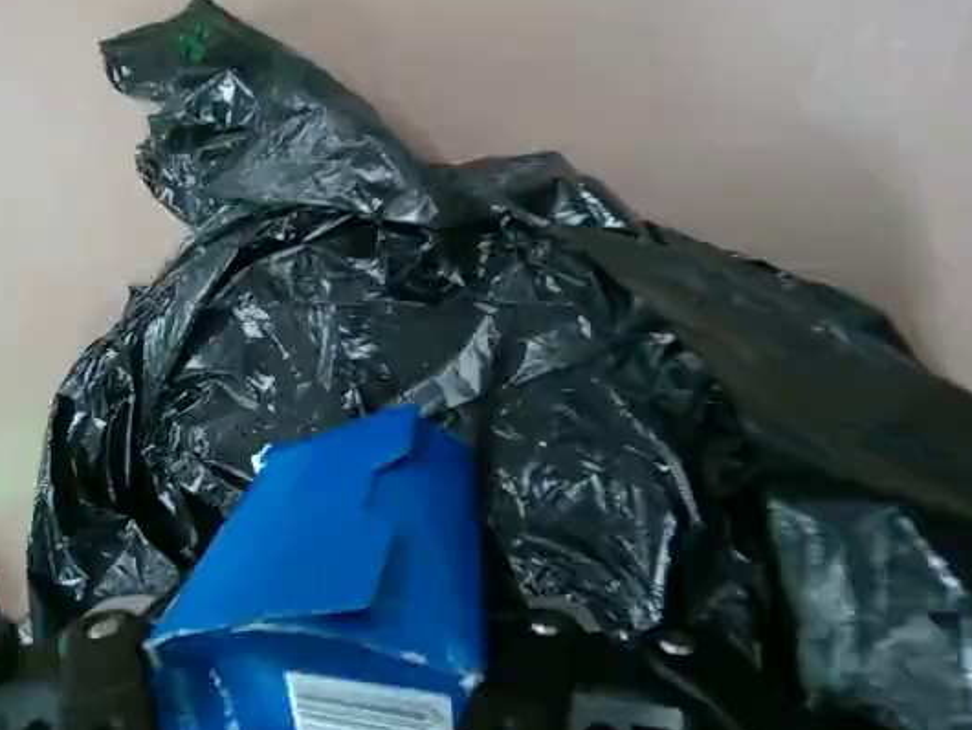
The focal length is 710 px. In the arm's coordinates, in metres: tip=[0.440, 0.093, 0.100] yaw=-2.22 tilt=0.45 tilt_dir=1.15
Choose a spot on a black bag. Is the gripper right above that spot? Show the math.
Black bag: pixel (716, 444)
Where the gripper would land: (504, 416)
Error right in the picture ~ 0.066 m
Error up in the picture ~ 0.005 m, ignoring height (the point only appears below the landing spot because of the viewpoint)
Picture right, in the arm's axes = (cos(yaw), sin(yaw)) = (cos(-2.22), sin(-2.22)) = (-0.605, -0.797)
Picture up, in the arm's axes = (-sin(yaw), cos(yaw)) = (0.797, -0.605)
Move = error right * picture right + error up * picture up = 0.066 * (-0.605, -0.797) + 0.005 * (0.797, -0.605) = (-0.036, -0.056) m
New position = tip + move = (0.440, 0.093) + (-0.036, -0.056) = (0.404, 0.037) m
Length of the move = sqrt((-0.036)**2 + (-0.056)**2) = 0.067 m
Lined up (within 0.02 m)? 0.067 >= 0.02, so no
